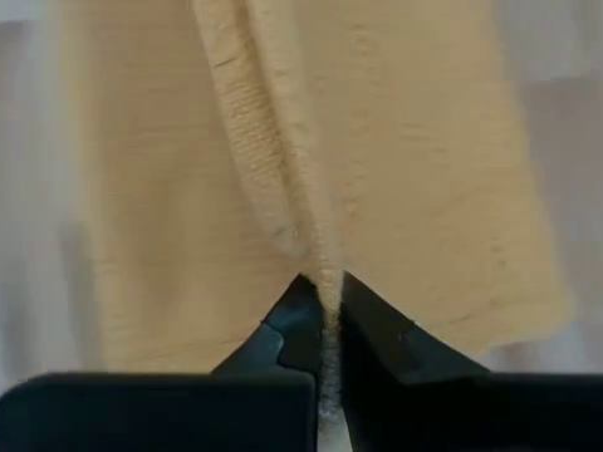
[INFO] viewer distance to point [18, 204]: 18 centimeters
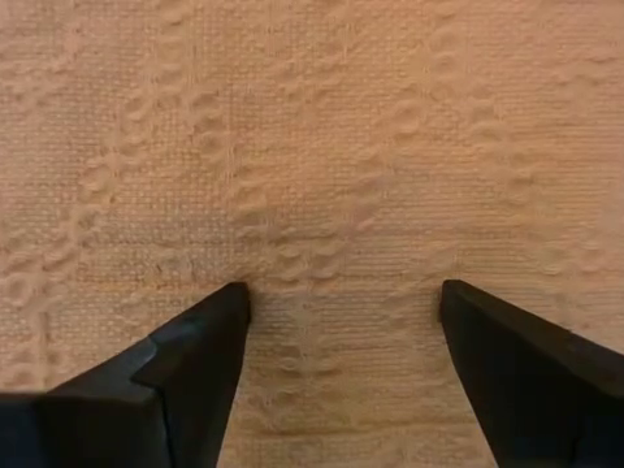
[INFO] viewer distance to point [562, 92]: 10 centimeters
